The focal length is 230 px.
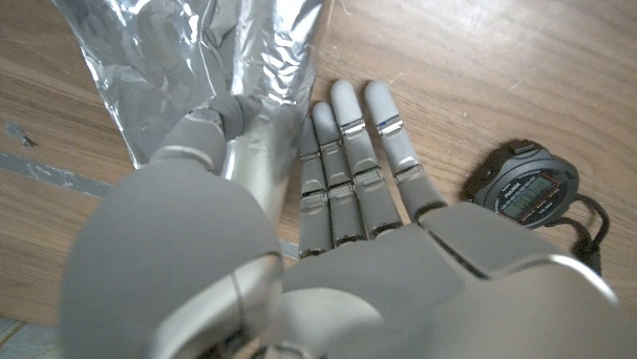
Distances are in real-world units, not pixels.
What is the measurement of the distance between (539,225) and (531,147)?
51 millimetres

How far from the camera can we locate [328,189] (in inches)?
4.76

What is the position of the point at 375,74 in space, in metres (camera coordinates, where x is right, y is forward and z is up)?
(0.033, 0.136, 0.056)

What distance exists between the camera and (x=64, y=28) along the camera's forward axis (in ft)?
0.41

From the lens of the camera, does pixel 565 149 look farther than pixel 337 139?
Yes

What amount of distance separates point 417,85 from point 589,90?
10.1 centimetres

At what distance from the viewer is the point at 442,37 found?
5.04 inches

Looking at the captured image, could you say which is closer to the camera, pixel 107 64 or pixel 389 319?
pixel 389 319

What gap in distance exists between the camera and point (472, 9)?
0.12 meters

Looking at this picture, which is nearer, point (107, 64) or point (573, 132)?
point (107, 64)

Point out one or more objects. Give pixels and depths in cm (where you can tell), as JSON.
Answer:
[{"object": "black digital timer", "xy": [525, 188], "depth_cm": 15.0}, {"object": "foil", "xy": [198, 62]}]

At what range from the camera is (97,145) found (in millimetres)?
154

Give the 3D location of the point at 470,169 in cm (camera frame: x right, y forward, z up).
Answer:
(10.5, 16.1, 0.6)

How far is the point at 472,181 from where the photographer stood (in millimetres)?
165

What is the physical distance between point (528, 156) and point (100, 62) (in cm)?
25.1

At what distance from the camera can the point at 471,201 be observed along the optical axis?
0.17m

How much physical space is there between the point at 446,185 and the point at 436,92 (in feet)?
0.20

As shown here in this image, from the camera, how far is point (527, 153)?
146mm
